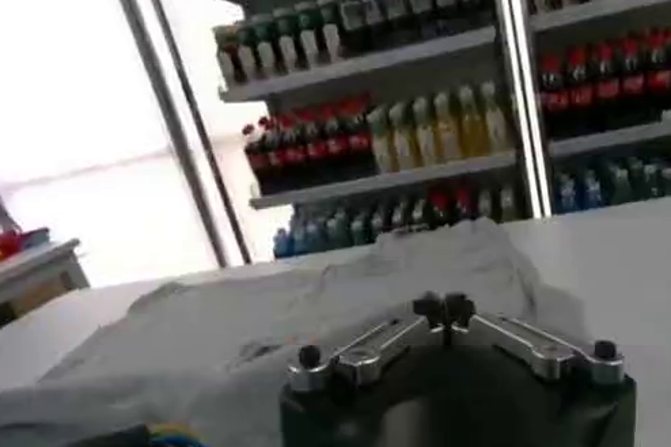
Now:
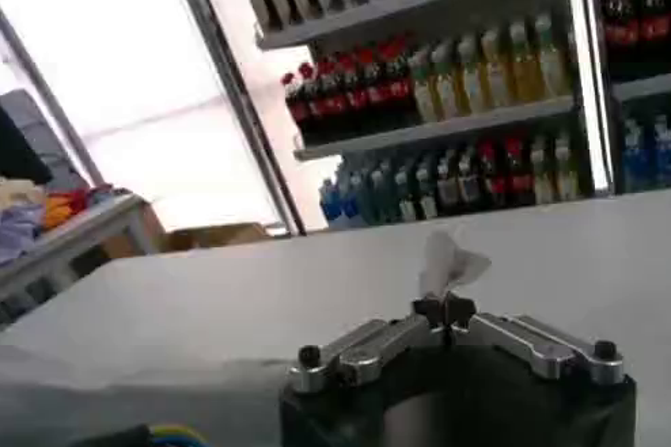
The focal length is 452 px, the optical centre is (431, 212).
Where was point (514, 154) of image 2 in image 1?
[463, 203]
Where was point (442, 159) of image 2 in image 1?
[396, 209]
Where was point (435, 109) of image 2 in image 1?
[391, 160]
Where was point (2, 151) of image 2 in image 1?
out of view
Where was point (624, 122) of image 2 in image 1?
[559, 176]
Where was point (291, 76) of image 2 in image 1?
[251, 128]
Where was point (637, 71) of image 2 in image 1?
[568, 131]
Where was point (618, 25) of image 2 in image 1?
[552, 92]
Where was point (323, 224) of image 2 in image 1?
hidden
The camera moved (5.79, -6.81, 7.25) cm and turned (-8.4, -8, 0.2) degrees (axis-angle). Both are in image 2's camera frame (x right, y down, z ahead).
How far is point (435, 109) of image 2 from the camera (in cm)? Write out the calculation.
Match in image 1: (391, 160)
Lens distortion: small
With the camera's turn undone = (391, 160) rotated by (8.4, 8, -0.2) degrees = (454, 91)
Disparity in x = 454 - 435 = 19 px
Pixels from centre = 454 - 431 = 23 px
Depth = (focal length · move right - pixels from centre · move ahead) / disparity = (452 · 5.79 - 23 · 7.25) / 19 = (2617.08 - 166.75) / 19 = 2450.33 / 19 = 129.0 cm
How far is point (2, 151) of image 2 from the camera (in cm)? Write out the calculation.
Match in image 1: out of view, so can't triangulate
Depth ≈ 126.2 cm
